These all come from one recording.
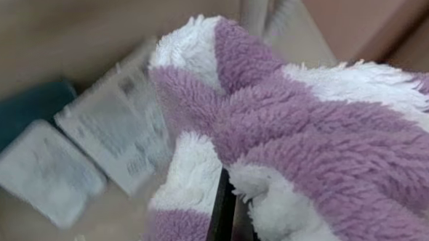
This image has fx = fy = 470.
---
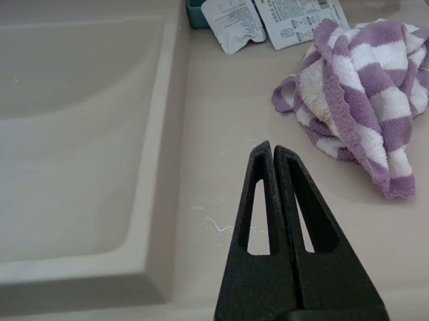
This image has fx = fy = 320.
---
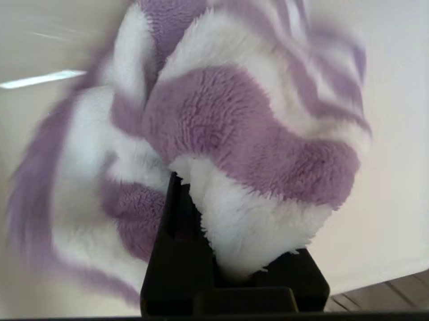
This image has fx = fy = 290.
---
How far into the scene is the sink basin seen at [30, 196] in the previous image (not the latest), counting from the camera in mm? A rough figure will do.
Approx. 387 mm.
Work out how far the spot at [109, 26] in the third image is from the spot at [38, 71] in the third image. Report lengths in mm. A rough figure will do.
Approx. 59 mm.
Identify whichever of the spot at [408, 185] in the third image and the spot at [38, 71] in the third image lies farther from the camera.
The spot at [408, 185] in the third image.
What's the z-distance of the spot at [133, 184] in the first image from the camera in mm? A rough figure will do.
Approx. 435 mm.
